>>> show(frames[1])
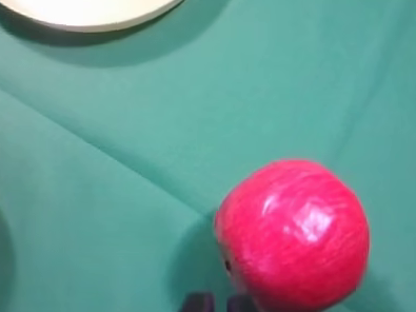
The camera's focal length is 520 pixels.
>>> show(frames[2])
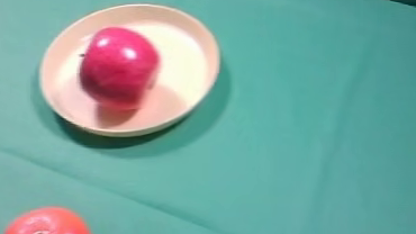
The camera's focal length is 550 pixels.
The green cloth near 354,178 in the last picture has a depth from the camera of 0.507 meters.
